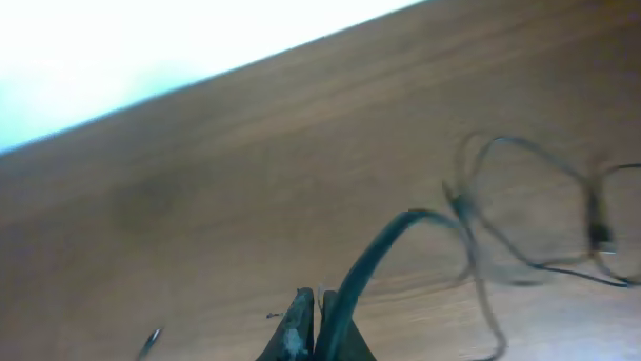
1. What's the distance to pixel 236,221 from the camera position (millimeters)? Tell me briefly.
The camera is separated from pixel 236,221 by 510 mm.
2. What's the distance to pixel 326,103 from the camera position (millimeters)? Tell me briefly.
The camera is separated from pixel 326,103 by 534 mm.
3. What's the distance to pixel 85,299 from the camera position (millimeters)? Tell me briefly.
The camera is separated from pixel 85,299 by 534 mm.
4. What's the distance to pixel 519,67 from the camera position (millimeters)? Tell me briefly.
The camera is separated from pixel 519,67 by 474 mm.
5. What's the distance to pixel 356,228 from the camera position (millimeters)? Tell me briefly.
The camera is separated from pixel 356,228 by 463 mm.
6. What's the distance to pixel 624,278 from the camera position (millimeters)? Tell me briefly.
The camera is separated from pixel 624,278 by 374 mm.
